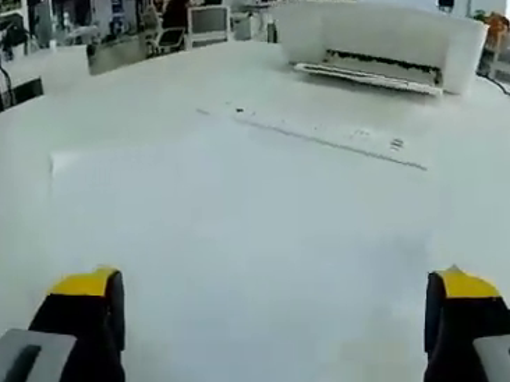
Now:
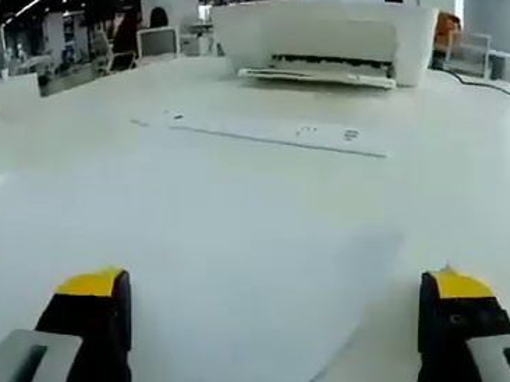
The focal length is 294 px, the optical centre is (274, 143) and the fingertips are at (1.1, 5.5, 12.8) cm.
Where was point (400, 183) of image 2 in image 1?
[434, 195]
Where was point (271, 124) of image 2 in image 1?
[319, 124]
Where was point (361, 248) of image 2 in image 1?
[391, 251]
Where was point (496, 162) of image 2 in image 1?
out of view
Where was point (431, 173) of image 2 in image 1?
[463, 188]
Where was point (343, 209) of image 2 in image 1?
[381, 214]
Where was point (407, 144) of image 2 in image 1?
[448, 155]
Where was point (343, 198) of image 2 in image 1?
[382, 204]
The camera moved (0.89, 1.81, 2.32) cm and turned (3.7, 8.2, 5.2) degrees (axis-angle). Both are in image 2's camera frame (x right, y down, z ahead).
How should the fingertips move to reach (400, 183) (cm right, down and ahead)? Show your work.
In image 1: (434, 195)
Lens distortion: too large to triangulate
Estimated depth ≈ 19.7 cm
Right of the camera ≈ 9.1 cm
Down from the camera ≈ 2.9 cm
From the fingertips = (right, down, depth) - fingertips = (9.1, 2.9, 19.7) - (1.1, 5.5, 12.8) = (8.0, -2.6, 6.9) cm
Between the fingers? no
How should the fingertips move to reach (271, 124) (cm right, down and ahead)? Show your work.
In image 1: (319, 124)
Lens distortion: small
Corrected for the turn = (319, 124) rotated by (-3.7, -8.2, -5.2) degrees = (276, 141)
Disparity in y = 141 - 124 = 17 px
Pixels from centre = 141 - 143 = -2 px
Depth = (focal length * move down - pixels from centre * move ahead) / disparity = (294 * 1.81 - (-2) * 2.32) / 17 = (532.14 - (-4.64)) / 17 = 536.78 / 17 = 31.6 cm
Right of the camera = (x - centre x) * depth / focal length = (271 - 274) * 31.6 / 294 = -0.3 cm
Down from the camera = (y - centre y) * depth / focal length = (124 - 143) * 31.6 / 294 = -2.0 cm
From the fingertips = (right, down, depth) - fingertips = (-0.3, -2.0, 31.6) - (1.1, 5.5, 12.8) = (-1.4, -7.5, 18.8) cm
Between the fingers? no
